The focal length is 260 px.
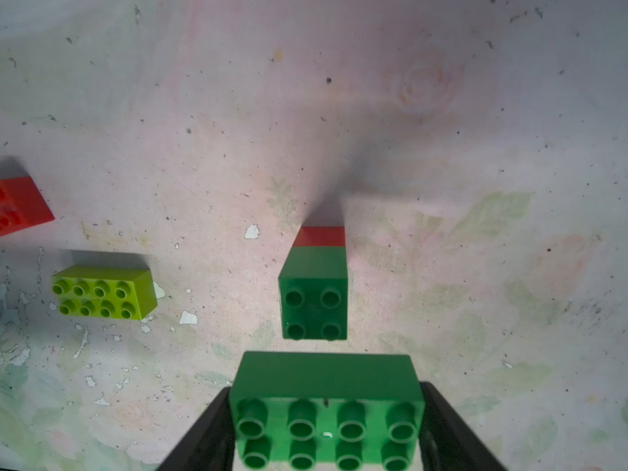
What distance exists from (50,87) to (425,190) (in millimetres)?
257

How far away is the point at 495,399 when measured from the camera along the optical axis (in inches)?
8.85

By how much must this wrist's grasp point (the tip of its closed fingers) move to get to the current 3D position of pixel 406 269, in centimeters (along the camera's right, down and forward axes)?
(6.7, -2.9, 10.2)

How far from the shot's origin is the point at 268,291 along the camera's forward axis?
0.212 meters

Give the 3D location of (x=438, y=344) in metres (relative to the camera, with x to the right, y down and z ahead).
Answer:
(0.103, 0.083, 0.213)

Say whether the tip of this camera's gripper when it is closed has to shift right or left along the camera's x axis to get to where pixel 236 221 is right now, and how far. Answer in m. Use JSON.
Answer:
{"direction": "left", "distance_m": 0.060}

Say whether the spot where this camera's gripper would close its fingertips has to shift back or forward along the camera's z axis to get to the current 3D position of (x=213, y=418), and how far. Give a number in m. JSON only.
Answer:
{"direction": "back", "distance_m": 0.018}

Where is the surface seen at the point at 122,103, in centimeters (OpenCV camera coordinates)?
(-12.7, -8.1, 18.1)

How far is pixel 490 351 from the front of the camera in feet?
0.692

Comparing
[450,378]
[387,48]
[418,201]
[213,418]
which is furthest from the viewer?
[450,378]

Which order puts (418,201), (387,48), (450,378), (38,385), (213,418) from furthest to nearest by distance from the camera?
(38,385) > (450,378) > (418,201) > (387,48) > (213,418)

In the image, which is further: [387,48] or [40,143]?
[40,143]

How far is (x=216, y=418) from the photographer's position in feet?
0.252

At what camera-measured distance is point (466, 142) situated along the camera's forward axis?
167 millimetres

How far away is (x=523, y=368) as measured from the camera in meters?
0.213

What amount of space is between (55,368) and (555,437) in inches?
18.63

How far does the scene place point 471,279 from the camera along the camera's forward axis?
7.63 inches

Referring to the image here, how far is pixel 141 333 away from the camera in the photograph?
235 millimetres

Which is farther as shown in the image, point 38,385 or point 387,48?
point 38,385

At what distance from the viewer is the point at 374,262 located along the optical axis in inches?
7.74

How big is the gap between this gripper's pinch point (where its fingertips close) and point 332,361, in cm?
1.1

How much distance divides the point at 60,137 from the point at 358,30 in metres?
0.211

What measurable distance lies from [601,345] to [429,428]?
0.230 m

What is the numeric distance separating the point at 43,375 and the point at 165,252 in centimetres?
19.2

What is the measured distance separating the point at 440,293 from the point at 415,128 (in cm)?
11.3

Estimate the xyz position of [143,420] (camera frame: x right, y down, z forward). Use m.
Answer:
(-0.173, 0.175, 0.268)

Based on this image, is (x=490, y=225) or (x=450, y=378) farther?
(x=450, y=378)
